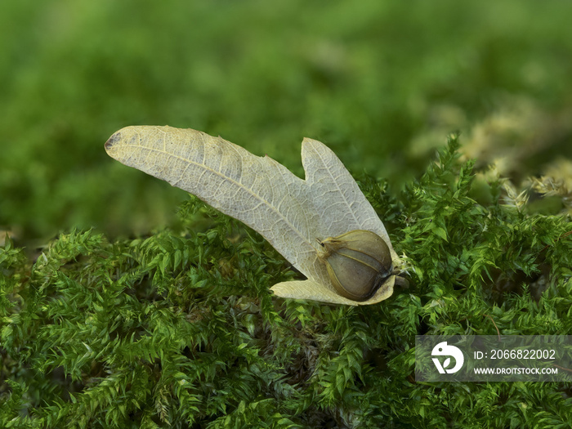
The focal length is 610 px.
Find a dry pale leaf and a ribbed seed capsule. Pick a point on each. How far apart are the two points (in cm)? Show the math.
Dry pale leaf: pixel (262, 197), depth ≈ 6.3 cm
Ribbed seed capsule: pixel (356, 263), depth ≈ 6.1 cm
Difference in the image plane ≈ 1.1 cm
Depth difference = 6.3 − 6.1 = 0.2 cm
Straight-line distance = √(difference in the image plane² + depth difference²) = √(1.1² + 0.2²) = 1.1 cm
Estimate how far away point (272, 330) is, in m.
0.066
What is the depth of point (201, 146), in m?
0.062
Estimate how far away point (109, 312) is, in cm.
6.7
